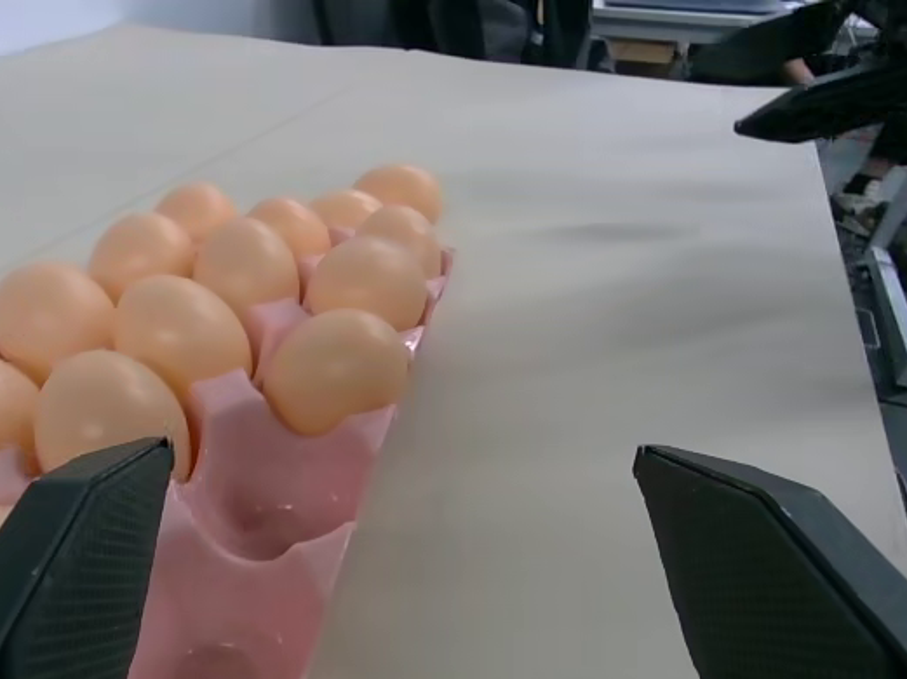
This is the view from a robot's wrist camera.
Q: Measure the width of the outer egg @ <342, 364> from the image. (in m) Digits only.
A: 0.039
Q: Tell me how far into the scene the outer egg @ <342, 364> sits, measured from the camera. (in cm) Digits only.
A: 17.6
